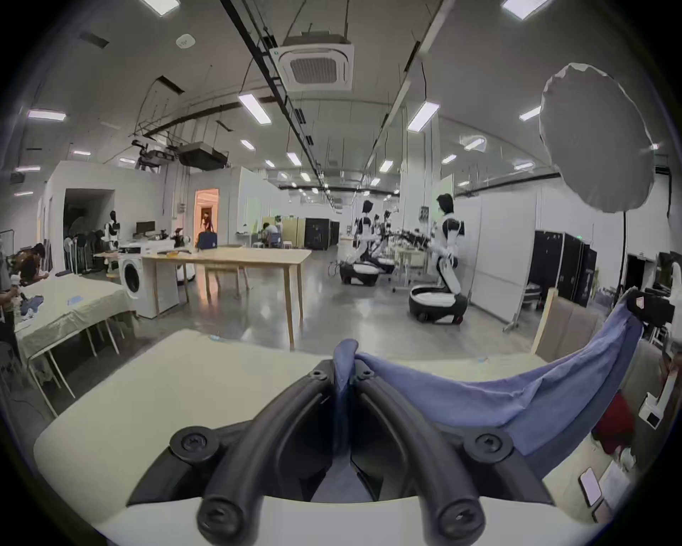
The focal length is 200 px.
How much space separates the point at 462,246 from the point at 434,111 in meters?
2.537

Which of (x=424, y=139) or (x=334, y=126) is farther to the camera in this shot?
(x=334, y=126)

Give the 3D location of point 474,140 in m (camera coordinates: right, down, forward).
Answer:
(4.895, -4.897, 5.295)

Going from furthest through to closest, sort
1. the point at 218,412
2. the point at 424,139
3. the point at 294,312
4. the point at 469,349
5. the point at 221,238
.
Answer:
the point at 221,238 → the point at 424,139 → the point at 294,312 → the point at 469,349 → the point at 218,412

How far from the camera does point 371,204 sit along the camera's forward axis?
11.472ft

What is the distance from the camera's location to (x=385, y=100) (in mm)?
4387

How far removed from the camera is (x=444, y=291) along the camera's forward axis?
7.456 ft

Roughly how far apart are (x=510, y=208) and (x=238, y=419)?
10.516 feet

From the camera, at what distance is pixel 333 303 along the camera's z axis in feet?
8.947

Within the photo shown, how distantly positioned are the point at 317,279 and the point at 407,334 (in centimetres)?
235.2

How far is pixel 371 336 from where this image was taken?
1.905 metres

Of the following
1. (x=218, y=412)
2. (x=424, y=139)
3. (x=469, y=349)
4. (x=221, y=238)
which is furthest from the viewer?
(x=221, y=238)

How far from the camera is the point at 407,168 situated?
5.012m

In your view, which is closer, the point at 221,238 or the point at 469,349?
the point at 469,349

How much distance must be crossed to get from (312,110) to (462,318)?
7.151 meters

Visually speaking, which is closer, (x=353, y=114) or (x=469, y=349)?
(x=469, y=349)

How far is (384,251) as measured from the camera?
486.6cm

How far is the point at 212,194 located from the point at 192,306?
5.476 meters

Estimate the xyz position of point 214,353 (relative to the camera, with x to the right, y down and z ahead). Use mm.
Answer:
(-549, 345, 722)

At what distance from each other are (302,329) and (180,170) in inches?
286.40

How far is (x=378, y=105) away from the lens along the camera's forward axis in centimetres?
472.0

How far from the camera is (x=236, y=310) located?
2.250 meters

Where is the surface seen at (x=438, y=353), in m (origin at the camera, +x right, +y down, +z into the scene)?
(0.872, 0.714, 1.590)
